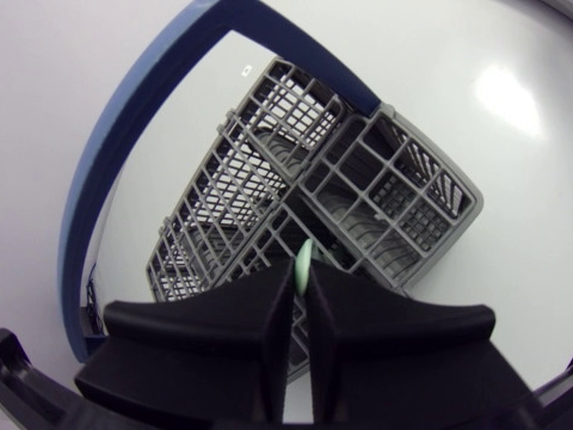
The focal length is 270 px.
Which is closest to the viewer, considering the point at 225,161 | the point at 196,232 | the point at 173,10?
the point at 225,161

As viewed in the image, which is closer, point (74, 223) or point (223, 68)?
point (74, 223)

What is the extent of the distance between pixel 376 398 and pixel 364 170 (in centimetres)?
11.0

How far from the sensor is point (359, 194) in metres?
0.120

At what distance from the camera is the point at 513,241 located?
0.511ft

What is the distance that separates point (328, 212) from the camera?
0.407 ft

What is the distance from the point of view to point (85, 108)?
0.430 meters

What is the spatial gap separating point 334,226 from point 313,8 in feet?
1.082

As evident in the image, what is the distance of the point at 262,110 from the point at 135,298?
0.515 metres

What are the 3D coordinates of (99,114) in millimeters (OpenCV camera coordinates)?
(-418, -212, 464)

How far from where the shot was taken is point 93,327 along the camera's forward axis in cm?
67.3

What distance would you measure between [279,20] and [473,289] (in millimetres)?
220

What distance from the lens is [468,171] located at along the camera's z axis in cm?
18.2

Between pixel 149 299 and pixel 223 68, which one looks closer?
pixel 223 68

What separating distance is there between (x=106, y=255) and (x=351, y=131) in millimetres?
739

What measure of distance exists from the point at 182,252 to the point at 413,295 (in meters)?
0.187

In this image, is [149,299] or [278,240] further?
[149,299]

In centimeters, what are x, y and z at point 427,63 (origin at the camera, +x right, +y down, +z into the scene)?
(13.5, -14.2, 20.3)

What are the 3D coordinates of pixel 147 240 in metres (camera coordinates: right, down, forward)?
(-0.263, 0.052, 0.465)

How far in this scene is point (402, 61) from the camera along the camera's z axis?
0.218m

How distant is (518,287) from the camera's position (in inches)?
5.87

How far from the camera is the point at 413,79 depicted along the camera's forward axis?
0.212 meters

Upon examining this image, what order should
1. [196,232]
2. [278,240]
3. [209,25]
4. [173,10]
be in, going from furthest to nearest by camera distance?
[173,10] → [196,232] → [278,240] → [209,25]
